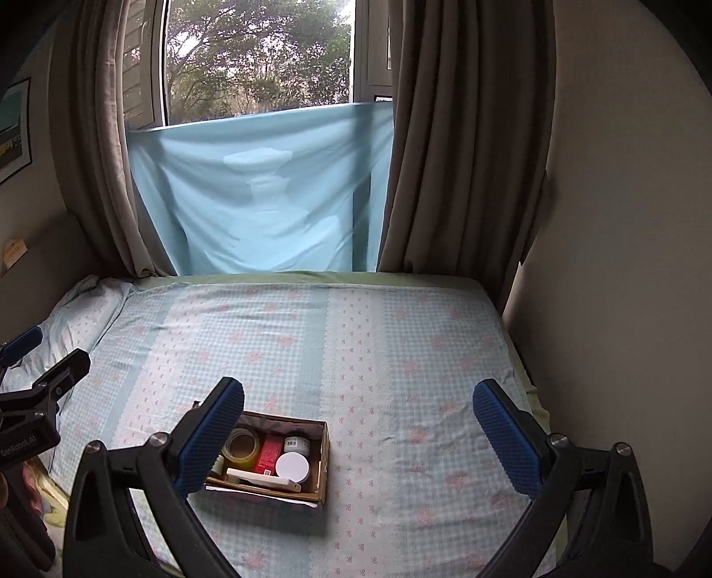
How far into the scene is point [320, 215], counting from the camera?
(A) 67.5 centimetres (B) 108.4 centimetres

B

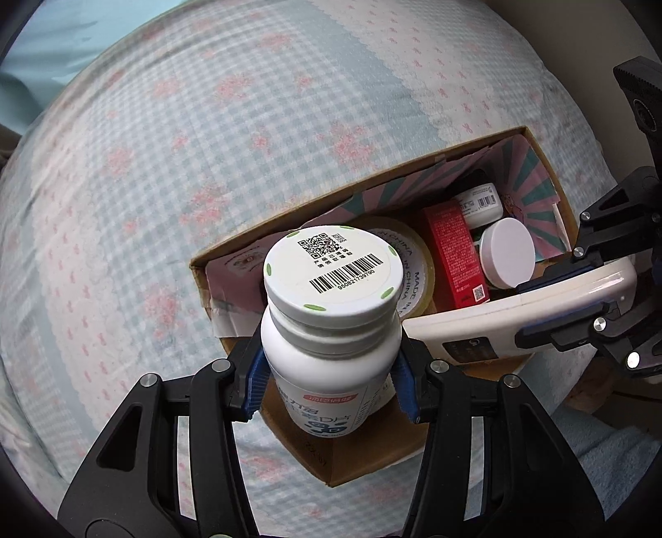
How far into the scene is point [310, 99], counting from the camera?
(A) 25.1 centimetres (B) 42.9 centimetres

A

